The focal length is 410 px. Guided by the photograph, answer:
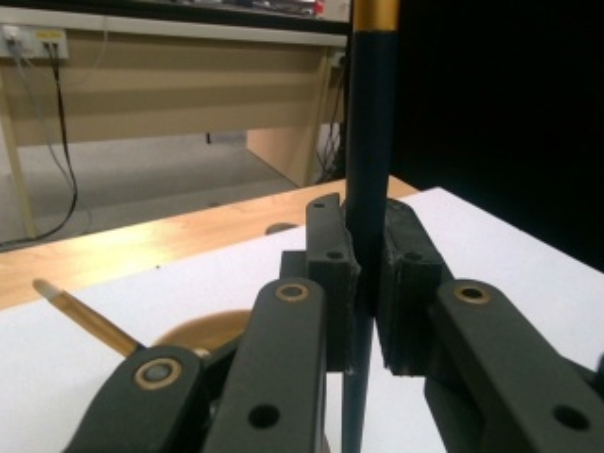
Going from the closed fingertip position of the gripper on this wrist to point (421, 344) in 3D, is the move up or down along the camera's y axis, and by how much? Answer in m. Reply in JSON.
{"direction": "down", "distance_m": 0.022}

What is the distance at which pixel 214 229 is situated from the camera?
44.0cm

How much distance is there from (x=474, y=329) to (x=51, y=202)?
1898 mm

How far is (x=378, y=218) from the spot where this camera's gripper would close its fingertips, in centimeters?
2.1

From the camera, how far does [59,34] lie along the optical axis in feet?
3.87

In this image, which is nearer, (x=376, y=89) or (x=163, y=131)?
(x=376, y=89)

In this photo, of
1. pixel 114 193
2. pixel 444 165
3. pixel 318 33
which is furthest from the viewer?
pixel 114 193

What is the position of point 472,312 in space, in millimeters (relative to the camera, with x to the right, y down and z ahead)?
(29, 15, 68)

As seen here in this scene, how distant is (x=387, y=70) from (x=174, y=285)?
284mm

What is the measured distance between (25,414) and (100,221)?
1517 mm

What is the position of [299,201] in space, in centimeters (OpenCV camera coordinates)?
(-0.3, -3.2, 51.7)

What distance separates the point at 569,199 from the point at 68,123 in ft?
4.61

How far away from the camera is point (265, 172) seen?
215.6 cm

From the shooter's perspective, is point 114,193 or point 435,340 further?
point 114,193

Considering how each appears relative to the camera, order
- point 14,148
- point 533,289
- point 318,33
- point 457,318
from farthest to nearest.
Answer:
point 318,33, point 14,148, point 533,289, point 457,318

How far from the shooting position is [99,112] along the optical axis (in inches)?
53.33

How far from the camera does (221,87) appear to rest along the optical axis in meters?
1.57

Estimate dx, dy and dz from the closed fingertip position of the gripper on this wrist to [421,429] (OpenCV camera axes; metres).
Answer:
(0.060, 0.123, 0.137)

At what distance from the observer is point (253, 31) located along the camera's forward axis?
1493 mm

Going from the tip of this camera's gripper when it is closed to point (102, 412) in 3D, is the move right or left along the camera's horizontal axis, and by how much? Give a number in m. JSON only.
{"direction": "left", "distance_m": 0.039}

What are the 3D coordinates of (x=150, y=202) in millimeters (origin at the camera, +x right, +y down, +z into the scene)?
(-643, -100, 1759)

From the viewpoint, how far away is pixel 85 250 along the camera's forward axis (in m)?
0.38

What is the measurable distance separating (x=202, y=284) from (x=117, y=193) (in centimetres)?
163.9

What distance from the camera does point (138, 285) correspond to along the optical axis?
0.32 m

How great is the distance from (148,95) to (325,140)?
819mm

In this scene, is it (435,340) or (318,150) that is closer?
(435,340)

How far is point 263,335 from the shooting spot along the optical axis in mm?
64
